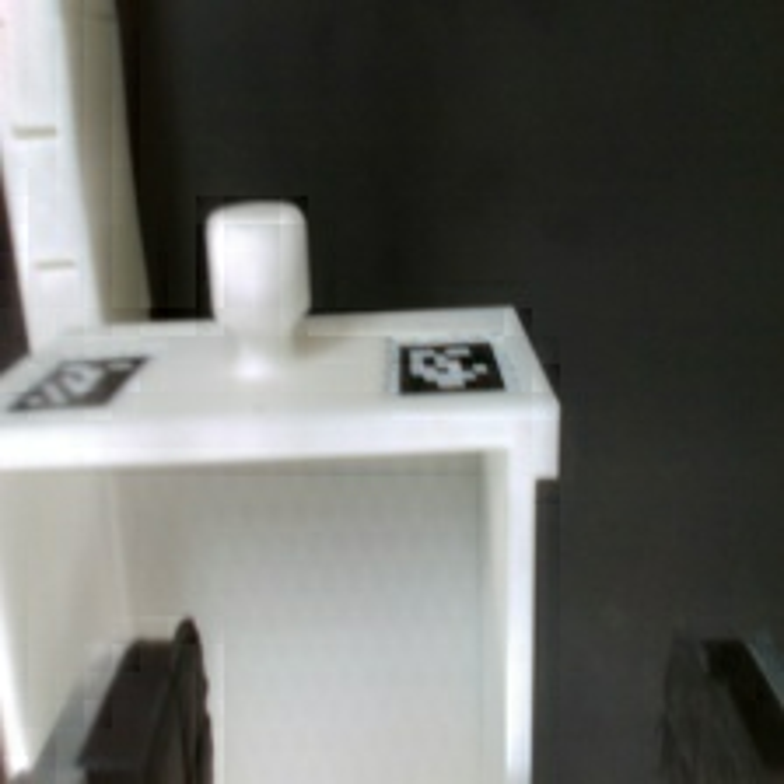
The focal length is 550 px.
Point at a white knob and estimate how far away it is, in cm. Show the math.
Location: (260, 281)
Opposite edges: (210, 291), (307, 286)
Size in the image = √((307 - 210)² + (291 - 286)²) = 97 px
Actual size ≈ 1.9 cm
Depth = focal length × actual size / size in the image = 550 × 1.9 / 97 = 10.8 cm
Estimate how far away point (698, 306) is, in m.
0.185
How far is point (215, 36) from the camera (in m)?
0.170
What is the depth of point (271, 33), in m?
0.170
